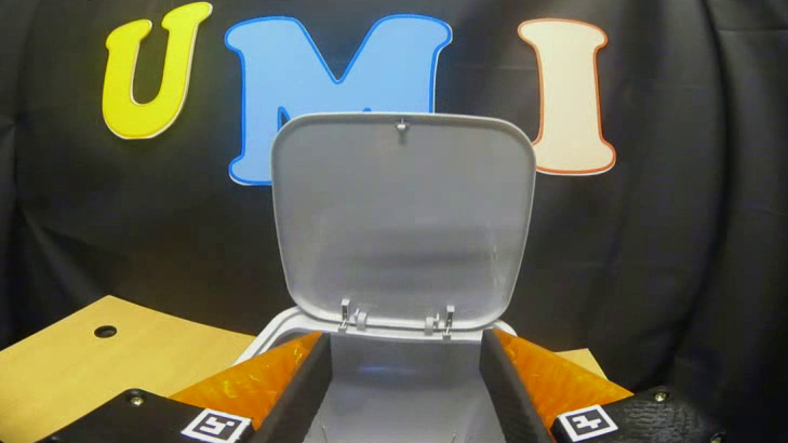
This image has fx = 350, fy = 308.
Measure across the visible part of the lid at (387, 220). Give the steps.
Actual size ≈ 20.1 cm
Edge pixels: (276, 218), (527, 223)
Size in the image = sqrt((527 - 276)^2 + (223 - 218)^2) = 251 px
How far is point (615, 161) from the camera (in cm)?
50.3
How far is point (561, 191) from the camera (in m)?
0.52
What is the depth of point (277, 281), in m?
0.56
